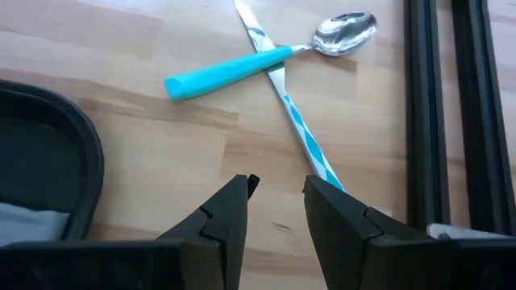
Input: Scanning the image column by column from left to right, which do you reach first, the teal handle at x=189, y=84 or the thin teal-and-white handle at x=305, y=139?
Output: the teal handle
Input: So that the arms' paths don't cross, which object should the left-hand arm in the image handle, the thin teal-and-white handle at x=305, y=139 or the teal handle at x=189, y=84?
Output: the teal handle
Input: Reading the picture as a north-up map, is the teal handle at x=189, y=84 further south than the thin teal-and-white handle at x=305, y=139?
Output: no
